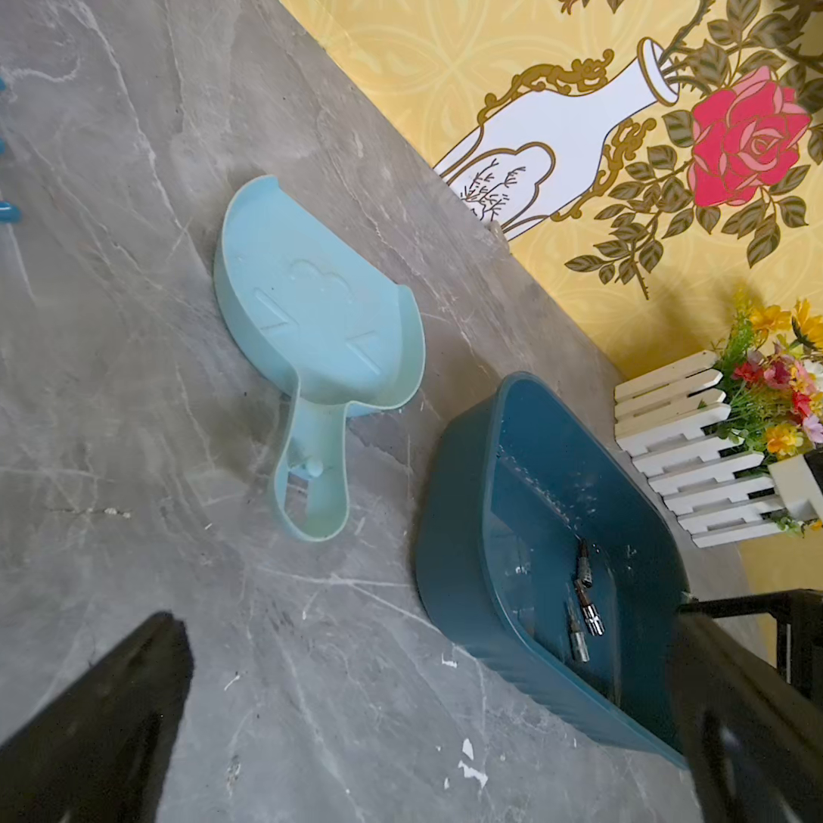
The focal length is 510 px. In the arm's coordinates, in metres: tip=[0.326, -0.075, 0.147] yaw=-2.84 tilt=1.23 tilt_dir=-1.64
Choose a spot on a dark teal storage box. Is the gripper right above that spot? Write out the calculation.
Dark teal storage box: at (530, 487)
Going straight down, the gripper lands at: (131, 683)
Error right in the picture: about 0.265 m
Error up in the picture: about 0.137 m
Picture right, in the arm's axes = (cos(yaw), sin(yaw)) = (cos(-2.84), sin(-2.84)) = (-0.955, -0.297)
Picture up, in the arm's axes = (-sin(yaw), cos(yaw)) = (0.297, -0.955)
Move = error right * picture right + error up * picture up = 0.265 * (-0.955, -0.297) + 0.137 * (0.297, -0.955) = (-0.212, -0.210) m
New position = tip + move = (0.326, -0.075) + (-0.212, -0.210) = (0.114, -0.285) m
Distance to move = sqrt((-0.212)^2 + (-0.210)^2) = 0.298 m
Lined up (within 0.02 m)? 0.298 >= 0.02, so no
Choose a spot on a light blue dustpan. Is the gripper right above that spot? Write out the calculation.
Light blue dustpan: at (323, 323)
Going straight down, the gripper lands at: (131, 683)
Error right in the picture: about 0.057 m
Error up in the picture: about 0.181 m
Picture right, in the arm's axes = (cos(yaw), sin(yaw)) = (cos(-2.84), sin(-2.84)) = (-0.955, -0.297)
Picture up, in the arm's axes = (-sin(yaw), cos(yaw)) = (0.297, -0.955)
Move = error right * picture right + error up * picture up = 0.057 * (-0.955, -0.297) + 0.181 * (0.297, -0.955) = (-0.001, -0.190) m
New position = tip + move = (0.326, -0.075) + (-0.001, -0.190) = (0.325, -0.265) m
Distance to move = sqrt((-0.001)^2 + (-0.190)^2) = 0.190 m
Lined up (within 0.02 m)? 0.190 >= 0.02, so no
